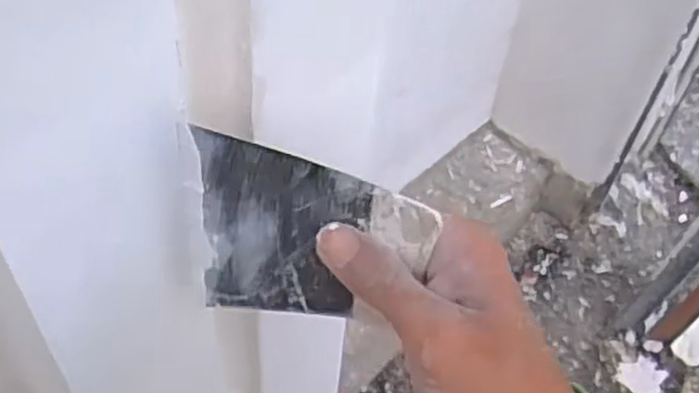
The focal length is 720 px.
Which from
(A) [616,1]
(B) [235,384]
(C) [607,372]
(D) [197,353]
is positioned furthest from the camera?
(C) [607,372]

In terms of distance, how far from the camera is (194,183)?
0.905ft

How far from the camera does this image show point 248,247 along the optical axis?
30.0 cm

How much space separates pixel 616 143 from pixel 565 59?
0.134m

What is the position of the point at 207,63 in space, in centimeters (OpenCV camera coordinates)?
(-5.8, -5.5, 29.4)

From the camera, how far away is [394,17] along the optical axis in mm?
770

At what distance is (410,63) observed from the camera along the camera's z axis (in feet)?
2.690

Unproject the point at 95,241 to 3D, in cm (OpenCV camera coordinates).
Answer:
(-10.4, 1.8, 29.4)

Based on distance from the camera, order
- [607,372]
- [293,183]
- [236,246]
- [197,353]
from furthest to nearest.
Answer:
[607,372]
[197,353]
[236,246]
[293,183]

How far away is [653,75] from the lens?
0.887m

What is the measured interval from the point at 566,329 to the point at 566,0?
47.1 centimetres

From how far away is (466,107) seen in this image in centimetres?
103.2

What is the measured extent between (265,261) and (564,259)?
89.4cm

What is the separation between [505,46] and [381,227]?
0.796 m

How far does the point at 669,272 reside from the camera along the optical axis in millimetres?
945

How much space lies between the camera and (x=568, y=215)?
1.104 m

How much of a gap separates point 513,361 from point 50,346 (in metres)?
0.194

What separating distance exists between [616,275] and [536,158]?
217mm

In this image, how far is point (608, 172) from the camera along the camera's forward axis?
1.013 metres

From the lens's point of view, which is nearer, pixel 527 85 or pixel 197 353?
pixel 197 353

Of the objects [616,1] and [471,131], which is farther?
[471,131]

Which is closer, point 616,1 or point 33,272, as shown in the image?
point 33,272

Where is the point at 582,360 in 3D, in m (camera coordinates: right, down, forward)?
(0.338, 0.237, 1.037)
